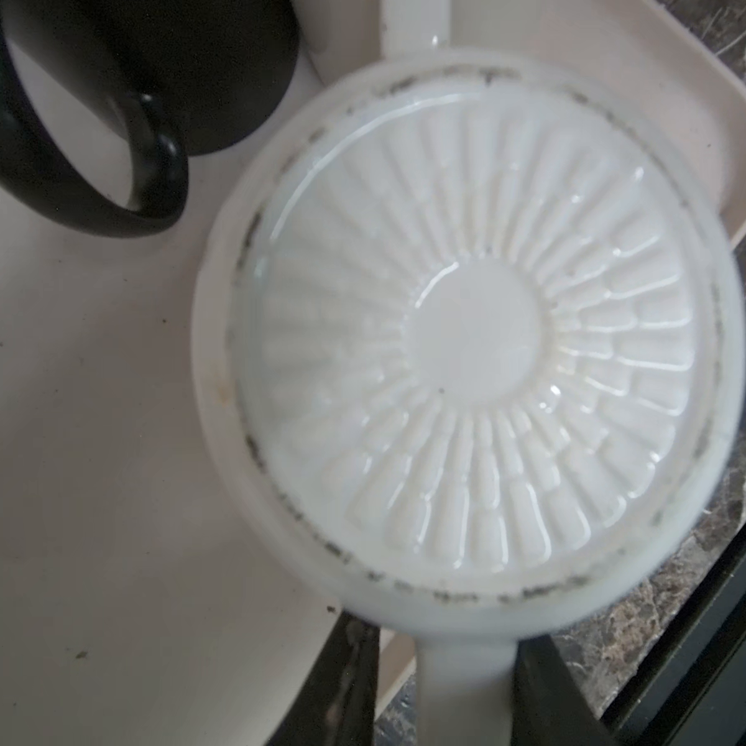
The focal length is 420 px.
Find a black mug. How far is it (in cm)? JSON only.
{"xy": [177, 68], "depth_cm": 11.3}
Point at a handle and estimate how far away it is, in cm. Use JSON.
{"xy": [463, 672], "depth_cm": 6.8}
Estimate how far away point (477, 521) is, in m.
0.06
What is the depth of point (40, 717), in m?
0.14
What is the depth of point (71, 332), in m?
0.14
